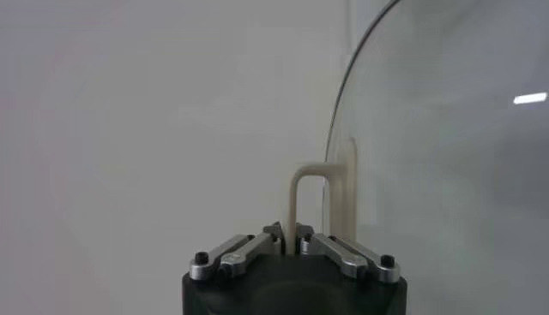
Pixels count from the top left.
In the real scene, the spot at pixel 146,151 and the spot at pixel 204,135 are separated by 12 cm, point to point.
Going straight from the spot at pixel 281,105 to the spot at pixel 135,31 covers 31 cm.
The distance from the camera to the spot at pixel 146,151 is 55 cm.
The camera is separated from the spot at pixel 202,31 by 54 cm.
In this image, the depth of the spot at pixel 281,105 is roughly 55 cm.
